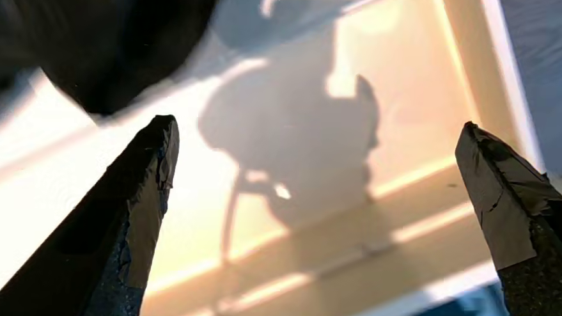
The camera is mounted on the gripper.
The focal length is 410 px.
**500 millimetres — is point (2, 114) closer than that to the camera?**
yes

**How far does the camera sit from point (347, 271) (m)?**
Depth: 0.344 metres.

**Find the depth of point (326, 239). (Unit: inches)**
15.0 inches or so.

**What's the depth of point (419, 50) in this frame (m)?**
I'd say 0.345 metres.

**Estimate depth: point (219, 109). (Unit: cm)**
35.8 centimetres.

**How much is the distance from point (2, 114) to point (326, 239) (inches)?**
I get 10.6 inches.

